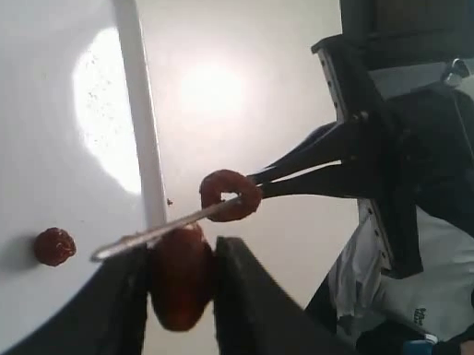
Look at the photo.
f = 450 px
Measure the sideways offset of the tray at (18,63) from the jaws. (in centimetres) -> left: 10.4 cm
Looking down the gripper's axis, how far ahead of the tips is the tray (centimetres)? -> approximately 19.0 cm
In the wrist camera, up or down from the end effector centerline, how far is the tray (centimetres)? -> up: 2.1 cm
